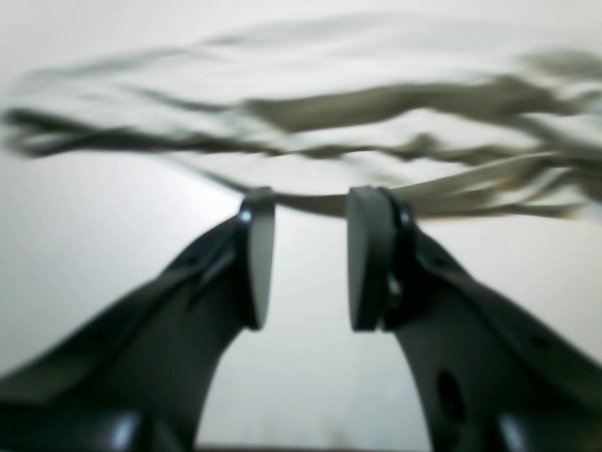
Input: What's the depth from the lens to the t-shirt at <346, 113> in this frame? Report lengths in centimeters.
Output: Approximately 26.1 centimeters.
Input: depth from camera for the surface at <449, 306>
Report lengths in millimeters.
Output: Approximately 73 millimeters.
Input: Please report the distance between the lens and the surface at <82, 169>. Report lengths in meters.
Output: Approximately 0.214 meters.
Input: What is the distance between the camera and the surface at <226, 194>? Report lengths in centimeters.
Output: Approximately 21.8 centimeters.
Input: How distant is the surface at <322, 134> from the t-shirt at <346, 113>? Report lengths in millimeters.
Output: Approximately 30 millimeters.
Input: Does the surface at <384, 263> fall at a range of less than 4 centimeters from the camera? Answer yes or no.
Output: No.
